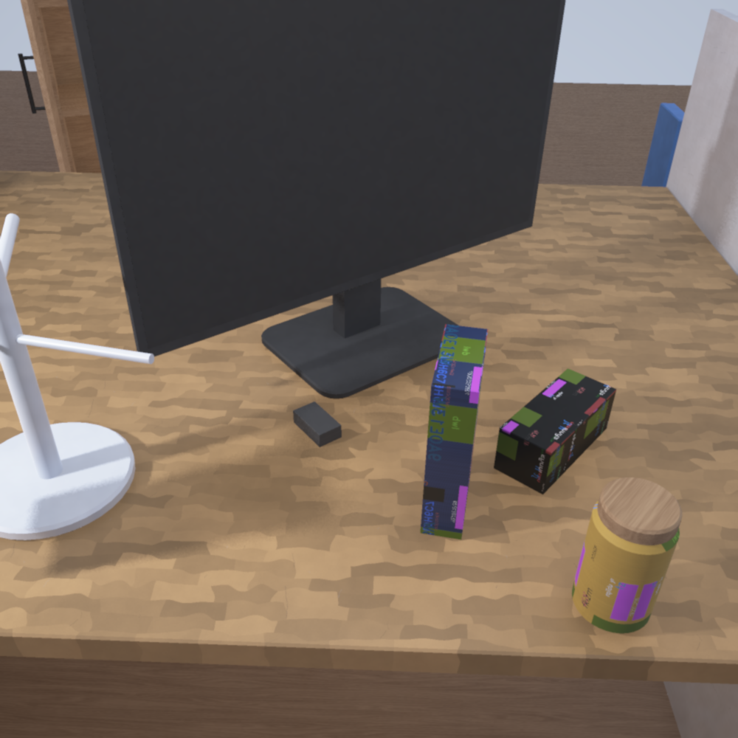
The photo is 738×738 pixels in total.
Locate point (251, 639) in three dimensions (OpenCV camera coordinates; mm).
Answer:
(-91, 209, 573)

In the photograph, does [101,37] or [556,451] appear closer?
[101,37]

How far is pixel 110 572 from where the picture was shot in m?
0.625

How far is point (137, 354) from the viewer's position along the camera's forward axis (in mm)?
580

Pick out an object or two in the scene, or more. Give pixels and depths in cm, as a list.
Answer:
- box (553, 430): 70.2 cm
- block (317, 423): 76.4 cm

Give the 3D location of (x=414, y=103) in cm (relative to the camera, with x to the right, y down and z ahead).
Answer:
(4.8, -28.3, 79.3)

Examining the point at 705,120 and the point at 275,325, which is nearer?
the point at 275,325

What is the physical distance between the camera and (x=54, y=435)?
748 millimetres

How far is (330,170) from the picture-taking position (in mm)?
768

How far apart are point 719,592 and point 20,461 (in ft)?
2.107

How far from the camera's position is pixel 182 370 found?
868 millimetres

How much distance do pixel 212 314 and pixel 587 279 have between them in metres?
0.569

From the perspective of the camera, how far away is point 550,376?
0.867 m

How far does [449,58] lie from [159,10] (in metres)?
0.325

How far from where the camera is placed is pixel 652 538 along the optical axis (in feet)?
1.698

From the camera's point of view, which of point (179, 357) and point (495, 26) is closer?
point (495, 26)

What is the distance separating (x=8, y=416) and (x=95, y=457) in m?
0.145

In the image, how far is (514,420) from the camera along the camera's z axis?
0.714 m
